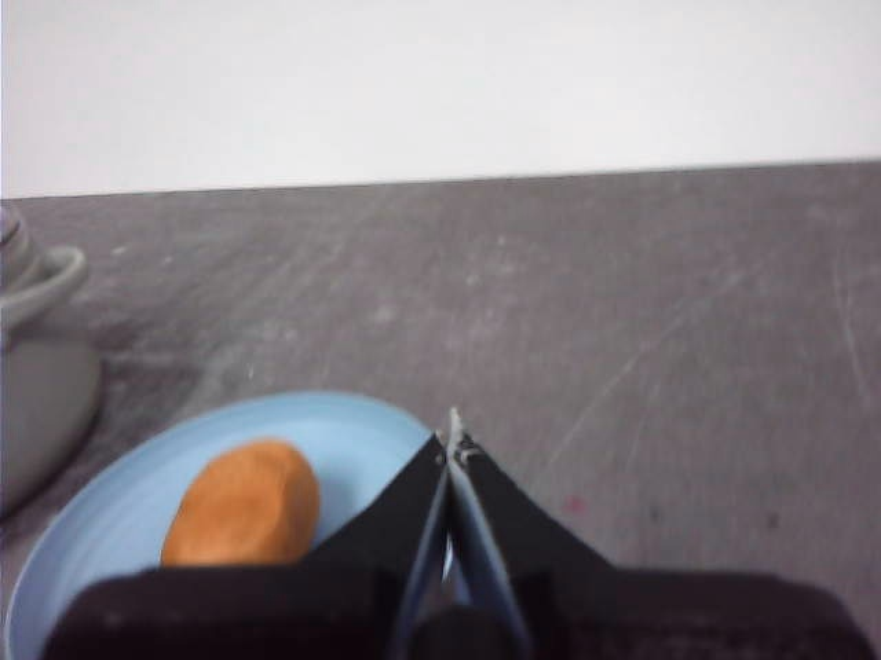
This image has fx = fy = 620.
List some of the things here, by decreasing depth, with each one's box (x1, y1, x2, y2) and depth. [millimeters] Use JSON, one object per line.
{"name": "light blue plate", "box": [6, 392, 429, 660], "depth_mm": 358}
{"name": "orange food item", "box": [161, 439, 319, 566], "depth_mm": 259}

